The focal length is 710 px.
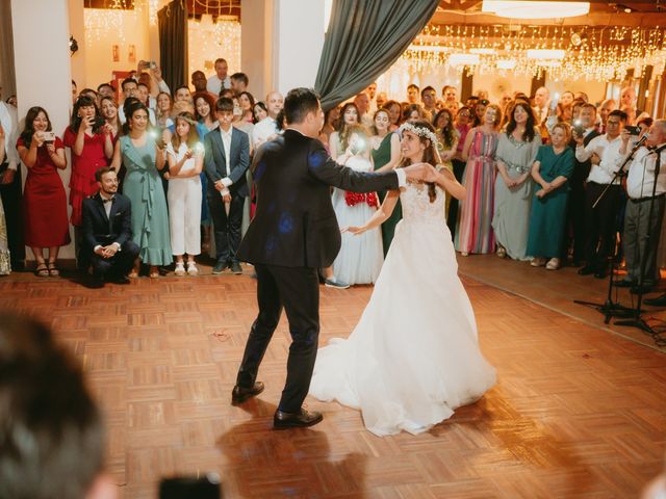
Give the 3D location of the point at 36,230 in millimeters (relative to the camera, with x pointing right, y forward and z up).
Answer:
(-2502, 6035, 163)

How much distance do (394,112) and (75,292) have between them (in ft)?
12.8

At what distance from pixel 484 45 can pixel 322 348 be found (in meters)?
12.9

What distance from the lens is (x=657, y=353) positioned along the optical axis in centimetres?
468

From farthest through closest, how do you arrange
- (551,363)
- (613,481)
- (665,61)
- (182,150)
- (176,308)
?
(665,61) > (182,150) > (176,308) > (551,363) > (613,481)

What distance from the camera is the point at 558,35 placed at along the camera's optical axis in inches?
597

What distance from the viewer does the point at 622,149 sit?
6.45 m

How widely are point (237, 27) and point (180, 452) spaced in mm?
13499

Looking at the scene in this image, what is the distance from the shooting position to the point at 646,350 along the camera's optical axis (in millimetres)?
4734

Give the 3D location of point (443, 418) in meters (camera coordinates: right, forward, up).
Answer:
(0.55, 3.56, -0.84)

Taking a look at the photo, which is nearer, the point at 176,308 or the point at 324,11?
the point at 176,308

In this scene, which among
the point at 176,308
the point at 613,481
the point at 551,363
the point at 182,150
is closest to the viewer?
the point at 613,481

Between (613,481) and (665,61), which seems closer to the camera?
(613,481)

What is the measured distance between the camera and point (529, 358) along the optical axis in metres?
4.49

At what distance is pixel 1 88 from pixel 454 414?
221 inches

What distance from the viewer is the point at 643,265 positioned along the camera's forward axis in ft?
17.6

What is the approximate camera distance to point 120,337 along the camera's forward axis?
4.59 m

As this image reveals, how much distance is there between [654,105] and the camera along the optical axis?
16.0 meters

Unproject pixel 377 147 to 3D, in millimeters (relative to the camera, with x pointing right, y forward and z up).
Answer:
(406, 6562, 942)

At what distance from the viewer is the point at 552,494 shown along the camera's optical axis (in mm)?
2918

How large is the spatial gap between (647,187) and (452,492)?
4138mm

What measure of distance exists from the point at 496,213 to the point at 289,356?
4.77m
